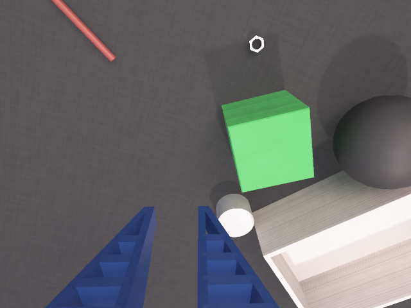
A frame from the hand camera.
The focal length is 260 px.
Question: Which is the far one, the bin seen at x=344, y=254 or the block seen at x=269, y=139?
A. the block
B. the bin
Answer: B

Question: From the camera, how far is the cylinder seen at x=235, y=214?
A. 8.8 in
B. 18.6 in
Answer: A

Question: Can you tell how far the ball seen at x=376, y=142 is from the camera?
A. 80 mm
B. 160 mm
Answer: B

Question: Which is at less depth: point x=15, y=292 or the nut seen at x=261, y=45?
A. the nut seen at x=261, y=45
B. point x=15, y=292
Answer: A

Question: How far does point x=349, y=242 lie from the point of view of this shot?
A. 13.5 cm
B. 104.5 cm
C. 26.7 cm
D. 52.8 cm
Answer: C

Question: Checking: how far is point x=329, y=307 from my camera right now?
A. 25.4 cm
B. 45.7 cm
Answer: A

